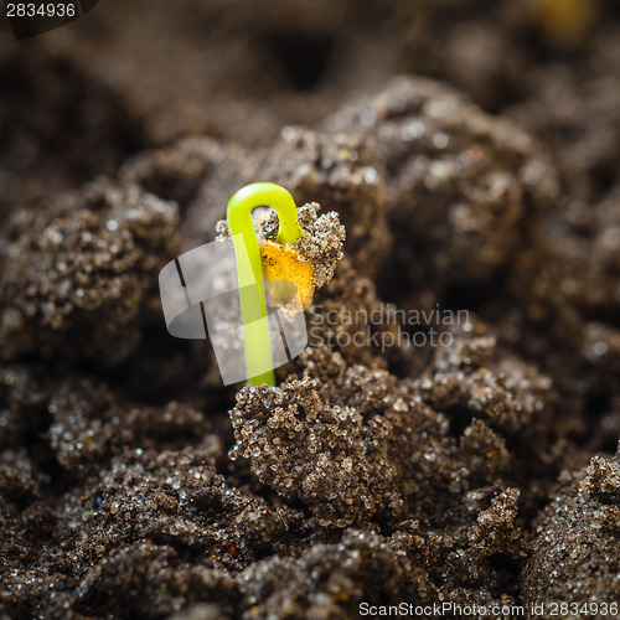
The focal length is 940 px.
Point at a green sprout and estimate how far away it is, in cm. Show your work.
Pixel: (254, 268)
Opposite edges: (254, 385), (262, 184)
Size in the image = √((262 − 254)² + (385 − 184)²) = 201 px
Real size ≈ 1.9 cm
Distance = focal length × real size / size in the image = 940 × 1.9 / 201 = 8.9 cm
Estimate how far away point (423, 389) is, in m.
0.100
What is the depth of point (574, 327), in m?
0.116
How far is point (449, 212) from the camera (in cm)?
11.1
